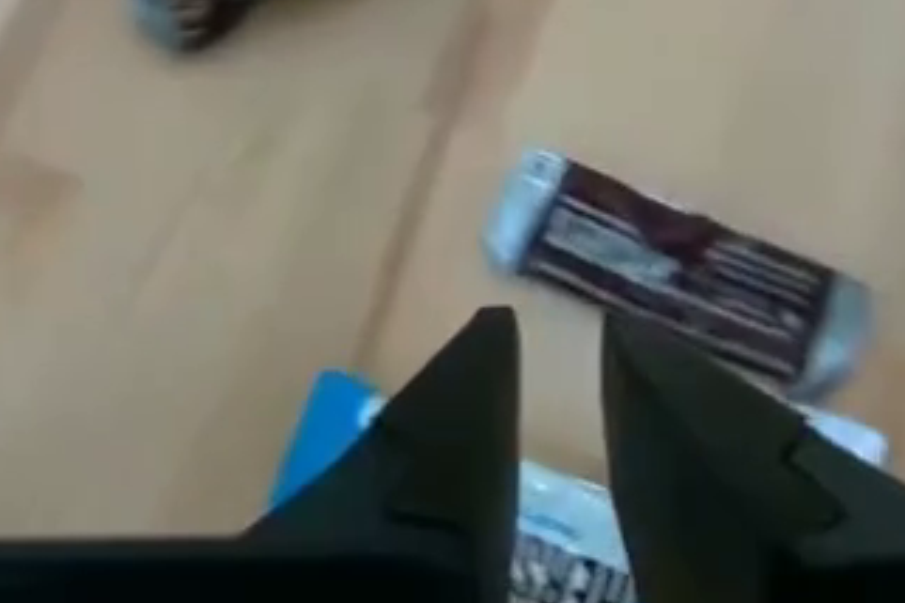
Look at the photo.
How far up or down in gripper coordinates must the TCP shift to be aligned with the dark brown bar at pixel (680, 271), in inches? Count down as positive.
1.4
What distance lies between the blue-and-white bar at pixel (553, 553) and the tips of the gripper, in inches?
4.2
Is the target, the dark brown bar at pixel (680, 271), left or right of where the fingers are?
right
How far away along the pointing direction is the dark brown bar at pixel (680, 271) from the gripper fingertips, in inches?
3.8
